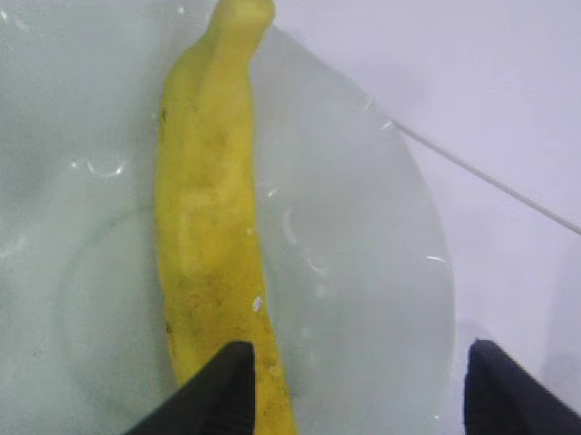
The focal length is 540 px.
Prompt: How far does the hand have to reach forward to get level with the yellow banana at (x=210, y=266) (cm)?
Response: 8.8 centimetres

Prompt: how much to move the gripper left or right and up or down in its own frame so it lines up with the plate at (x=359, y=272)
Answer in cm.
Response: 0.1 centimetres to the right; 3.6 centimetres down

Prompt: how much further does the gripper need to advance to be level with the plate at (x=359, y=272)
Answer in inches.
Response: 5.3 inches

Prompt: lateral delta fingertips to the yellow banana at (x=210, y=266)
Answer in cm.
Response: 5.7 centimetres to the left

